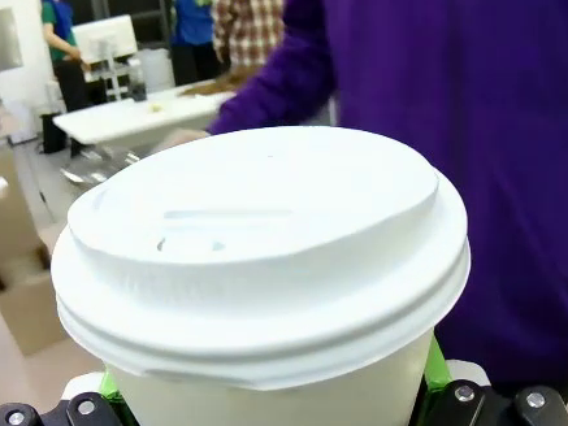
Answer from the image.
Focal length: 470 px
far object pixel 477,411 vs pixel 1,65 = pixel 1,65
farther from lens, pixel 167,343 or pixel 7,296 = pixel 7,296
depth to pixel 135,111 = 1749 mm
